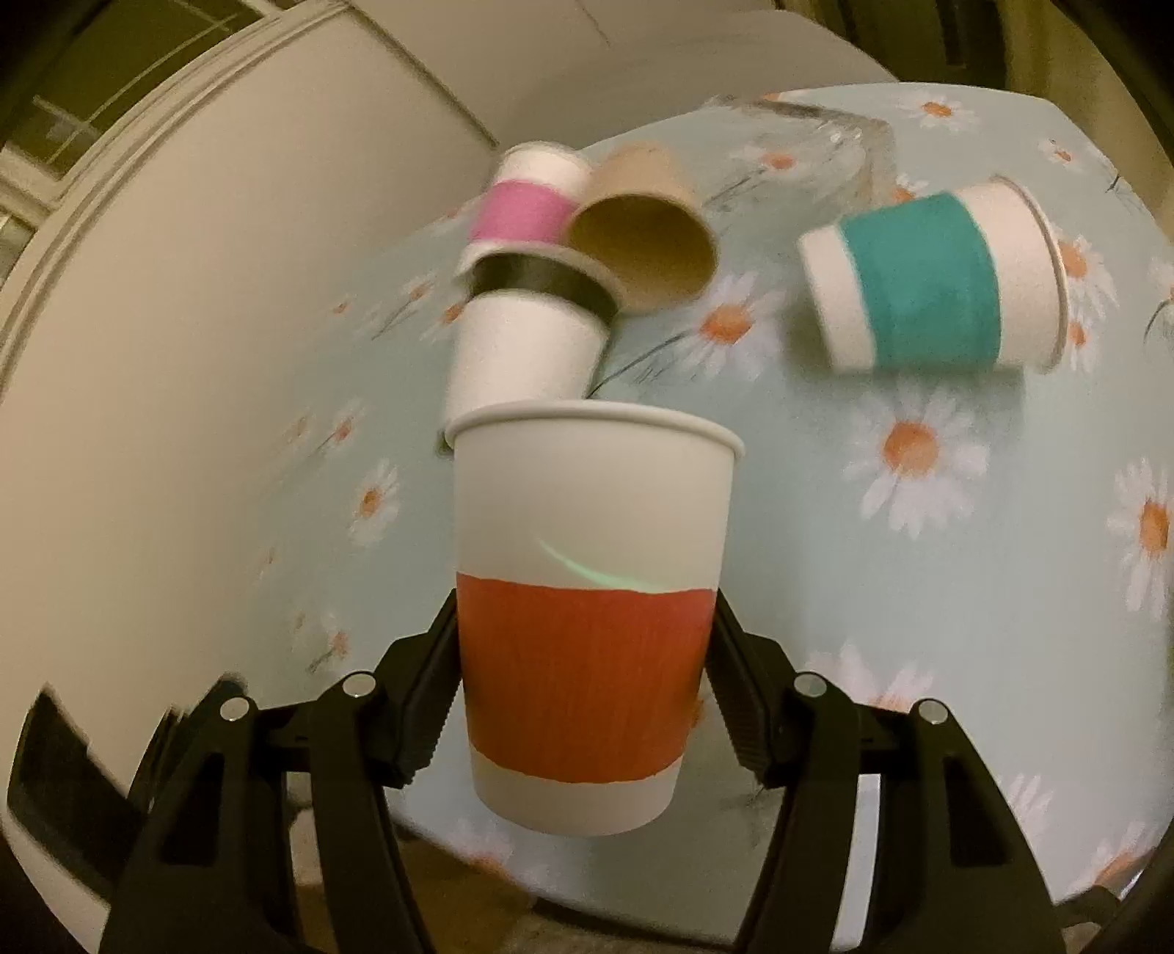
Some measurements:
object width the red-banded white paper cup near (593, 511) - 53 mm
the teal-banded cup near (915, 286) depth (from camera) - 99 mm
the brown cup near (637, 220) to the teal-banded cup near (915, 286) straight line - 119 mm
